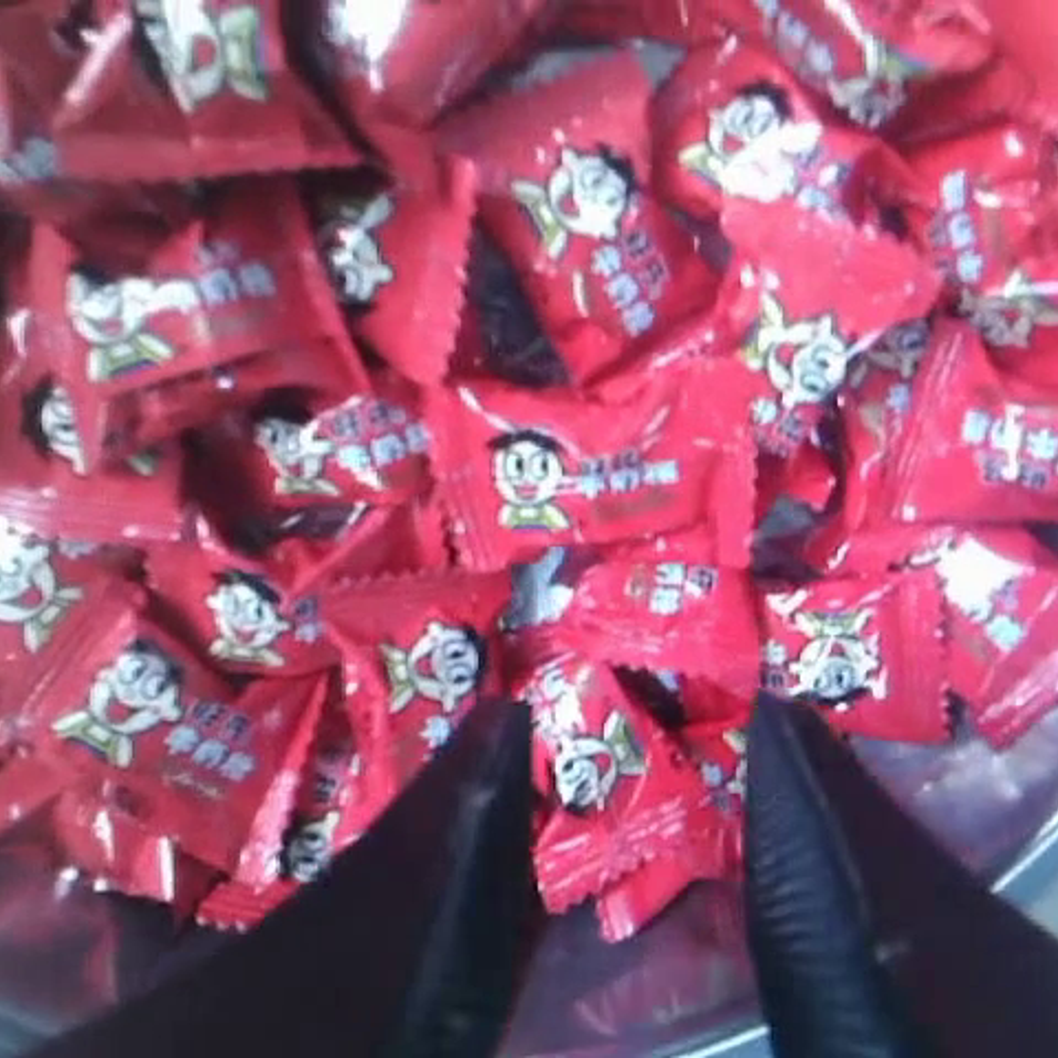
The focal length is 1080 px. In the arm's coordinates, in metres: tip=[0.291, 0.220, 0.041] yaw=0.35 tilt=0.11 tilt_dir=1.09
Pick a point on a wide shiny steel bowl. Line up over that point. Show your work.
Wide shiny steel bowl: at (42, 957)
Going straight down, the gripper lands at: (618, 619)
Offset right in the image ≈ -0.079 m
Offset up in the image ≈ -0.042 m
Image right, in the arm's axes = (cos(yaw), sin(yaw)) = (cos(0.35), sin(0.35)) = (0.939, 0.343)
Image up, in the arm's axes = (-sin(yaw), cos(yaw)) = (-0.343, 0.939)
Move = offset right · image right + offset up · image up = -0.079 · (0.939, 0.343) + (-0.042) · (-0.343, 0.939) = (-0.060, -0.067) m
Target = tip + move = (0.291, 0.220) + (-0.060, -0.067) = (0.231, 0.153) m
Length of the move = √((-0.060)² + (-0.067)²) = 0.090 m
Lined up before the move (within 0.02 m)? 0.090 ≥ 0.02, so no
